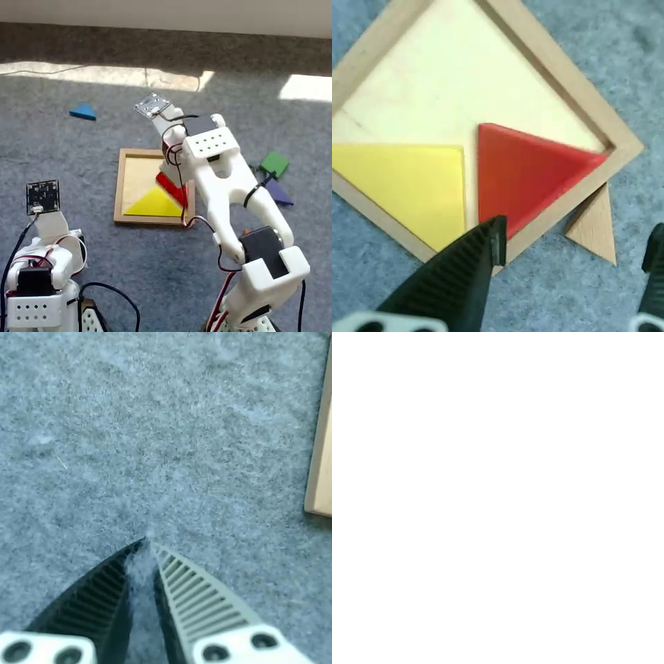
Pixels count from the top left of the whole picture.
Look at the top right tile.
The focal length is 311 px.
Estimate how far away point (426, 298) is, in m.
0.08
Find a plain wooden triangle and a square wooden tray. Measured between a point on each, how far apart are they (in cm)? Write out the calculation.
Plain wooden triangle: pixel (595, 224), depth ≈ 15.6 cm
Square wooden tray: pixel (568, 76), depth ≈ 13.5 cm
Difference across the image ≈ 7.0 cm
Depth difference = 15.6 - 13.5 = 2.1 cm
Total distance = sqrt(difference across the image^2 + depth difference^2) = sqrt(7.0^2 + 2.1^2) = 7.3 cm
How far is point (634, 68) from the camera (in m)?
0.14
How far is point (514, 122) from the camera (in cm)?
14.6
